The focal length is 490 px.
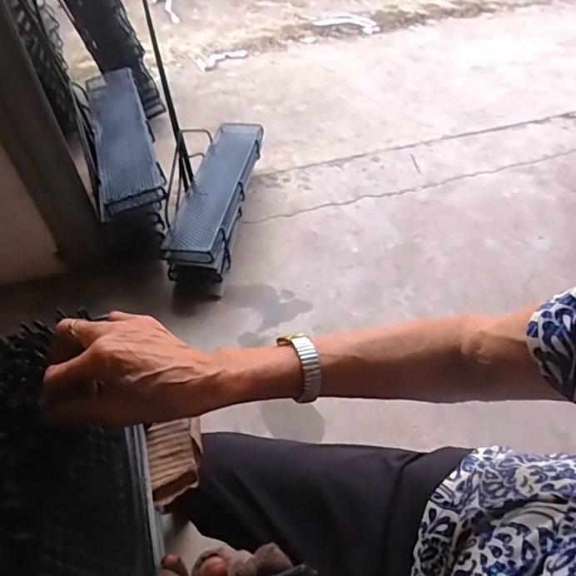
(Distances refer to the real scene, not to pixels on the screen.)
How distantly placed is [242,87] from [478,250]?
1.437 meters

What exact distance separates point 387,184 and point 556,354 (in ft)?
4.847

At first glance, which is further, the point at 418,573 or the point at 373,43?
the point at 373,43

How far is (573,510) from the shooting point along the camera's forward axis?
0.346 meters

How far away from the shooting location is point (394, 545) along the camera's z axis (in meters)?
0.483

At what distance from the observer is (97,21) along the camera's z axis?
6.091 ft

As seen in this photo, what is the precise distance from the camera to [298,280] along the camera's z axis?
1.406m

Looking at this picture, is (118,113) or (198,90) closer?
(118,113)

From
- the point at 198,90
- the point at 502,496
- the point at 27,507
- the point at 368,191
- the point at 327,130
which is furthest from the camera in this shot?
the point at 198,90

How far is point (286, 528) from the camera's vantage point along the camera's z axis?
1.738ft

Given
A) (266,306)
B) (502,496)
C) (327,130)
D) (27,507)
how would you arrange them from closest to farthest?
1. (27,507)
2. (502,496)
3. (266,306)
4. (327,130)

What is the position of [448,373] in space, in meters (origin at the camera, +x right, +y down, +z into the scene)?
(0.132, 0.070, 0.401)

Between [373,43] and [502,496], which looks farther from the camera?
[373,43]

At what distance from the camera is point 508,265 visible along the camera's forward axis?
145.8 centimetres

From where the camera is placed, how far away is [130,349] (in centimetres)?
35.0

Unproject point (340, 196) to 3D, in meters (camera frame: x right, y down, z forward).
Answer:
(0.182, -0.316, 1.677)

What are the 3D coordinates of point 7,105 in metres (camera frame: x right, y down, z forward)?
(-0.579, -0.377, 1.007)

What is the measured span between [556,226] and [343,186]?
2.266 feet

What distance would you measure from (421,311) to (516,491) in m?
0.984

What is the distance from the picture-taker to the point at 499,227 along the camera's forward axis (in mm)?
1538

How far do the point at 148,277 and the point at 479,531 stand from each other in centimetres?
108.8

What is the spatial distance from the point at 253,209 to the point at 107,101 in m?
0.586

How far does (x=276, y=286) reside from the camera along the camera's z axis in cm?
139.4
